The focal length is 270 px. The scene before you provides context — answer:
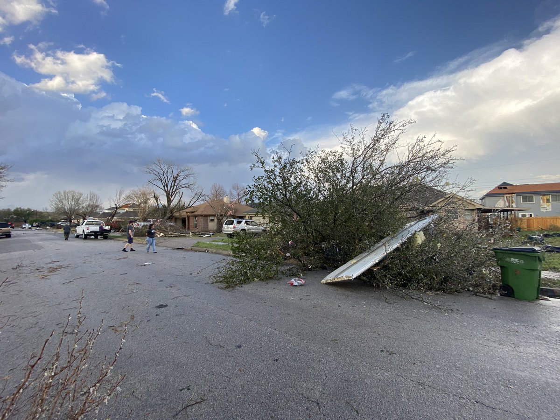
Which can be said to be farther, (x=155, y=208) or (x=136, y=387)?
(x=155, y=208)

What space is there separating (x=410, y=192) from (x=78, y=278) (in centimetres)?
977

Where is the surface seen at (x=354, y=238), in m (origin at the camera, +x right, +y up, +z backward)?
(1.99, -0.76, -7.10)

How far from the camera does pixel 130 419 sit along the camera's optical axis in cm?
216

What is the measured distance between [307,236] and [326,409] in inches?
225

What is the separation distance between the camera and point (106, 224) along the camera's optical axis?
4094 cm

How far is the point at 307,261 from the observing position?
8.12 metres

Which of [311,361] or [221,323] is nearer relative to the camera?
[311,361]

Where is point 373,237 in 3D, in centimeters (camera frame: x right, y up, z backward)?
(240, -70, -686)

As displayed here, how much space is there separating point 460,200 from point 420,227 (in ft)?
6.83

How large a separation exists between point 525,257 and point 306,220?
4.81 metres

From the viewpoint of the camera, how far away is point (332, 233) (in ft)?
24.5

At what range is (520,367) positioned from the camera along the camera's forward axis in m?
2.97

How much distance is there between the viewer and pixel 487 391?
8.28ft

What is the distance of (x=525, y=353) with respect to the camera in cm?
329

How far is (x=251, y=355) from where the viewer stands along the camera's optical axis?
3150 millimetres

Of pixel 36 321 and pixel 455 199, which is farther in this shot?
pixel 455 199

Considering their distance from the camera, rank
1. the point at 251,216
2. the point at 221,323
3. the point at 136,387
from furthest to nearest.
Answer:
the point at 251,216
the point at 221,323
the point at 136,387

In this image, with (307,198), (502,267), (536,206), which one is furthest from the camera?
(536,206)

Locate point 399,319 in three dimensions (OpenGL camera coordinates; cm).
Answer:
(191, -176, -430)

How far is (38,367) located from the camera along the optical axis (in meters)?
2.97

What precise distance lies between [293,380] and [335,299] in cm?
286

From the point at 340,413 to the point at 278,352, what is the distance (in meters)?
1.11
